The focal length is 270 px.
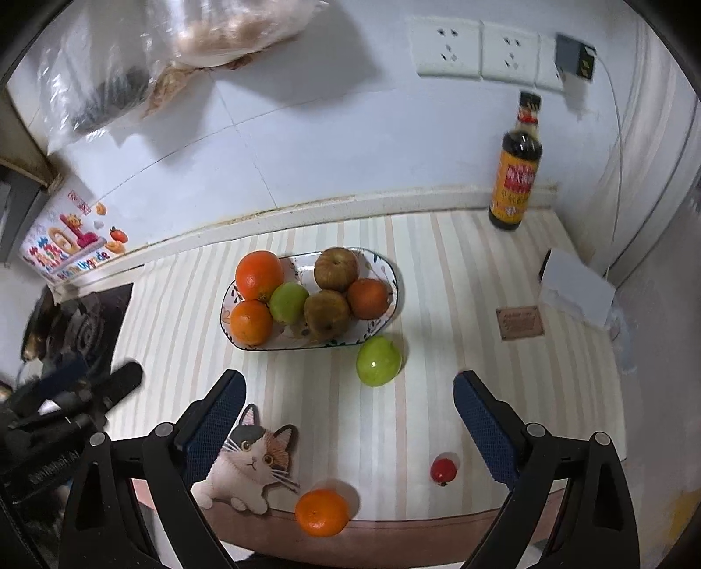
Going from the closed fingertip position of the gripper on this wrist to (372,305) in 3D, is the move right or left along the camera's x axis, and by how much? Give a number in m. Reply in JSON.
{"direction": "right", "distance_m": 0.027}

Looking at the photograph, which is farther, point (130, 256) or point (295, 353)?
point (130, 256)

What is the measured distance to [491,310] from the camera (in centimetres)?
34.7

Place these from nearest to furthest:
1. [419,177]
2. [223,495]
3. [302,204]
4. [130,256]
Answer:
[223,495] → [419,177] → [302,204] → [130,256]

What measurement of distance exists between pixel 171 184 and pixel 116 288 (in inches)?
16.01

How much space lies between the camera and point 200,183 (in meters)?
0.397

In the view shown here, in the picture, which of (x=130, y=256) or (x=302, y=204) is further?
(x=130, y=256)

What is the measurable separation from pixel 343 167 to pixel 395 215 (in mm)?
129

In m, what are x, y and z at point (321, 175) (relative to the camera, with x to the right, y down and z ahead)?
(-0.044, -0.198, 0.407)

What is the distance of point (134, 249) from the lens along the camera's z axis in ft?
1.753

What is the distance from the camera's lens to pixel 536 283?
0.349 meters

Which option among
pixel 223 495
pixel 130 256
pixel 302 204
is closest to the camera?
pixel 223 495

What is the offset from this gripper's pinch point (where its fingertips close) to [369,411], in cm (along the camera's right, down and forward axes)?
(2.4, 10.5, 18.7)

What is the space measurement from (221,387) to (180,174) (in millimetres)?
452

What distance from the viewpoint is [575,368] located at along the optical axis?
10.80 inches

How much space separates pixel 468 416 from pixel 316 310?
0.246 m

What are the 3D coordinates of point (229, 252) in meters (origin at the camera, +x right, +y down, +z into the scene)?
(-0.239, -0.091, 0.502)

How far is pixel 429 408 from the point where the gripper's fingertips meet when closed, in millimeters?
222

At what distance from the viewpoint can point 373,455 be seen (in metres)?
0.287

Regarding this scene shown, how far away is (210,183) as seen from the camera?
40.2 centimetres

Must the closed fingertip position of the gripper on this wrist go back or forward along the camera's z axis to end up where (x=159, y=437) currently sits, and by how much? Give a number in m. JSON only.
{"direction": "back", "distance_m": 0.070}

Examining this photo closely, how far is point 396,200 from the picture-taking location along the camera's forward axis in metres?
0.441

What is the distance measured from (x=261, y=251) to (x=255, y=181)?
0.135m

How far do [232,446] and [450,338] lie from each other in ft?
1.112

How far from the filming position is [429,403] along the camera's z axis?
0.305 metres

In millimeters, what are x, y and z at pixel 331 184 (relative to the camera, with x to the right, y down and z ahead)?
(-29, -190, 425)

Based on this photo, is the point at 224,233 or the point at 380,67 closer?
the point at 380,67
